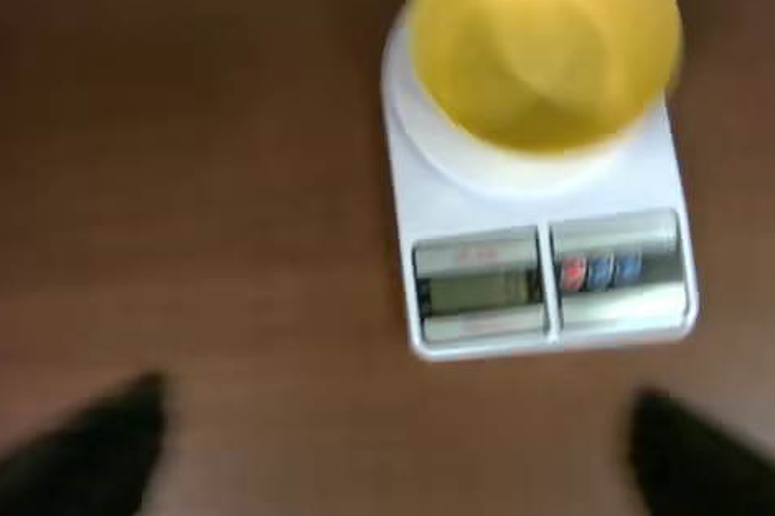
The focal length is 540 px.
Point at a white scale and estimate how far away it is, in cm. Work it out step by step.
Location: (546, 243)
Endpoints: (397, 198), (677, 165)
Size in pixels = sqrt((677 - 397)^2 + (198 - 165)^2) = 282 px
Real size: about 15.1 cm
Distance from the camera = focal length * real size / size in pixels = 540 * 15.1 / 282 = 28.9 cm
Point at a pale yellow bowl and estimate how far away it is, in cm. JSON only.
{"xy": [543, 20], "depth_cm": 28.3}
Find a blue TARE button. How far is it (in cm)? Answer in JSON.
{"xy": [601, 262], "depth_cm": 28.3}
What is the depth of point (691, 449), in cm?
7.6
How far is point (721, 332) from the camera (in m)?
0.292
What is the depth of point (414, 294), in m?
0.289
